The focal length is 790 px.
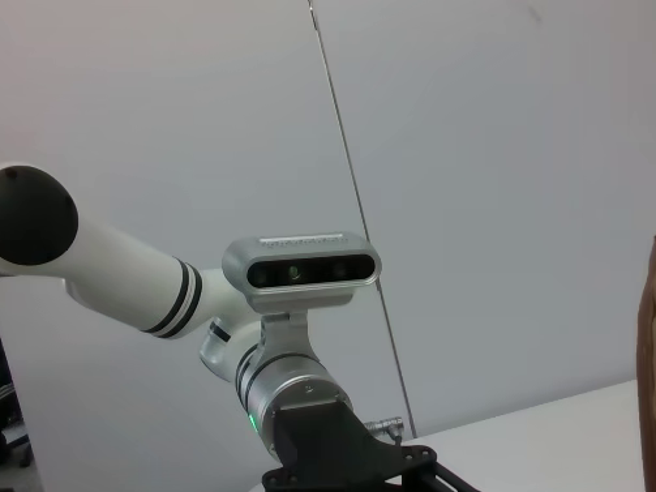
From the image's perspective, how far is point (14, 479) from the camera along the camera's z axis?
3139 millimetres

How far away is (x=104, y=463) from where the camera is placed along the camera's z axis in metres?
0.883

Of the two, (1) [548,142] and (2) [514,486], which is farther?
(1) [548,142]

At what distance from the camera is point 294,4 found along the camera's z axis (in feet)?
2.823

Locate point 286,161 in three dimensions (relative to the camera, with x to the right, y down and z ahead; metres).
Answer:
(-0.045, -0.092, 0.868)

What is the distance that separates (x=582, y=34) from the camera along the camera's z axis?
0.882 m

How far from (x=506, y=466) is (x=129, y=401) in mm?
413

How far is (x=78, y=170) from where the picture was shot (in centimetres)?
85.5

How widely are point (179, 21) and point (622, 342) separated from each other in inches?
24.04

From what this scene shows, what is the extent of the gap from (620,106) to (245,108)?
420 millimetres

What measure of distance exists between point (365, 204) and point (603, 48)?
0.318 meters

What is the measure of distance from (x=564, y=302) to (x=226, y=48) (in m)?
0.470

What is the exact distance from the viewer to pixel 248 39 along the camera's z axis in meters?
0.859

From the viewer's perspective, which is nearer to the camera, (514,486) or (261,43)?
(514,486)

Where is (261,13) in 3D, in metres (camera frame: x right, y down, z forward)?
(-0.070, -0.247, 0.858)

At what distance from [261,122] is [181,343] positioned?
258 mm

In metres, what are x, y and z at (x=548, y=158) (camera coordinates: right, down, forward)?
(0.249, -0.099, 0.888)

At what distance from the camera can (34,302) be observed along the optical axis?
2.851ft

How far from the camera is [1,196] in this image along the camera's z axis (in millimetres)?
477

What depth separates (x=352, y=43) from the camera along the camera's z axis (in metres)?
0.867
